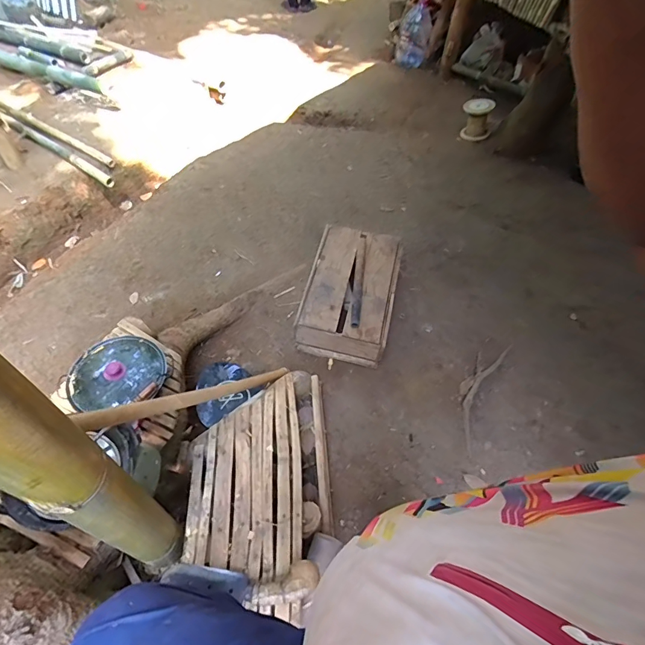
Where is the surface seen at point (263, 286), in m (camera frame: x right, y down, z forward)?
(-0.269, -0.164, 1.831)

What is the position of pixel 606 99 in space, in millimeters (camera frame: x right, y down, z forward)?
(126, -99, 178)

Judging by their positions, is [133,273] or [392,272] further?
[133,273]

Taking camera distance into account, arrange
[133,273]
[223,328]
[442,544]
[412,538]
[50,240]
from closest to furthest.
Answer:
1. [442,544]
2. [412,538]
3. [223,328]
4. [133,273]
5. [50,240]

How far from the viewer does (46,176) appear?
232.1cm

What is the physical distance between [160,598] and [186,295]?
4.706 ft

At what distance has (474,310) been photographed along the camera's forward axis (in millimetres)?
1783

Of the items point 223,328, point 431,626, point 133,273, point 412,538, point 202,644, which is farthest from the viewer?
point 133,273

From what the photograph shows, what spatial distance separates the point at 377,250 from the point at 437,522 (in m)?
1.485

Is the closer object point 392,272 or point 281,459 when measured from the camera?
point 281,459

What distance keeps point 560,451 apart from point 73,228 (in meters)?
2.706

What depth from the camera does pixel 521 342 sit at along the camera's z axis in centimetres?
171.0

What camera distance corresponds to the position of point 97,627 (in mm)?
449

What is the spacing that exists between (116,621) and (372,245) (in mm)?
1514

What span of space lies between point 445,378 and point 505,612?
4.857 ft

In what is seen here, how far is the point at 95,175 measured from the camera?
239.1 cm

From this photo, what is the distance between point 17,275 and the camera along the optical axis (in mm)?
2129

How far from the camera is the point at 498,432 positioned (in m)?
1.487

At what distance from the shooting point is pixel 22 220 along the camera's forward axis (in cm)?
214.3

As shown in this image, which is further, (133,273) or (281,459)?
(133,273)

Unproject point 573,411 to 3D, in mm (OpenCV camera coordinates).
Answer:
(986, 349, 1570)

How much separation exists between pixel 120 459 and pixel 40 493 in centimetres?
58.6

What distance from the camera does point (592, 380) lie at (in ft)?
5.250
